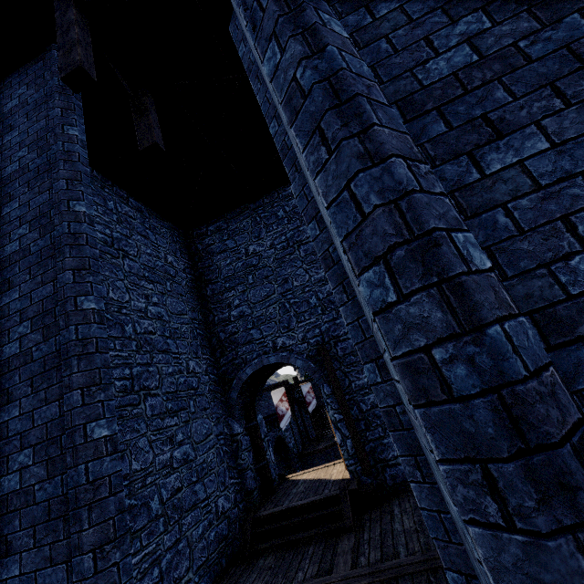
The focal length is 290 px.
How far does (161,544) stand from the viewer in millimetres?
5254

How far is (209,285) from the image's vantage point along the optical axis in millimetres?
10438

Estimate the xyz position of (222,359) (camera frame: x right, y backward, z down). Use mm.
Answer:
(-2290, -9578, 2230)

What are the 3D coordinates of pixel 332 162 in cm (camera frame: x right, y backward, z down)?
(19, -135, -60)

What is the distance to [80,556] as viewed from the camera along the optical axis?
2.69 meters

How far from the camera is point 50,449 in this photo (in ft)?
10.2

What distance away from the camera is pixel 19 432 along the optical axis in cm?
327

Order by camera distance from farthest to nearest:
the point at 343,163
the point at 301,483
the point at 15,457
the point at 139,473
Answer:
the point at 301,483 > the point at 139,473 > the point at 15,457 > the point at 343,163

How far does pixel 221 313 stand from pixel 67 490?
726 centimetres

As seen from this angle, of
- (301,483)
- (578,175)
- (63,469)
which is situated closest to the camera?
(578,175)

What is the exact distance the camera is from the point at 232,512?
24.4ft

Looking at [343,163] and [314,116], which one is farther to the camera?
[314,116]

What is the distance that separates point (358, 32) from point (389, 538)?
24.3 feet

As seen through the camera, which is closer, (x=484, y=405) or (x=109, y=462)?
(x=484, y=405)

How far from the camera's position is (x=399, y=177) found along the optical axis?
1177mm

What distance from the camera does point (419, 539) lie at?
5.12m

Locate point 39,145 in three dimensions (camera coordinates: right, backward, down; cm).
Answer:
(-395, -457, -229)

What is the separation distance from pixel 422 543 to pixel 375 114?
6.52m

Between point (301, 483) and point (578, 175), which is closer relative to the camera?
point (578, 175)

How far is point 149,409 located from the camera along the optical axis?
20.4 feet

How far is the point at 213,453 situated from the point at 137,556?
294 cm

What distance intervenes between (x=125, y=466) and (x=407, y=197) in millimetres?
6333

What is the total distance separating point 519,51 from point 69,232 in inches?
192
